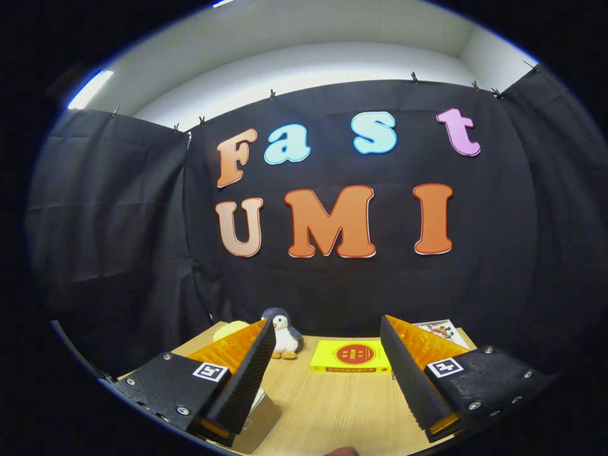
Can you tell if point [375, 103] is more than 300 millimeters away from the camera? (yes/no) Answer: yes
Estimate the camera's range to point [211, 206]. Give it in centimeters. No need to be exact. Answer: 112 centimeters
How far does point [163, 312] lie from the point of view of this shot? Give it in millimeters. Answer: 893 millimeters
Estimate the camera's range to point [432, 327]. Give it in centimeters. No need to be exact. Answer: 54 centimeters
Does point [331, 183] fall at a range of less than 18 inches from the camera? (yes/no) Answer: no
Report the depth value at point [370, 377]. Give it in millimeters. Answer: 444 millimeters
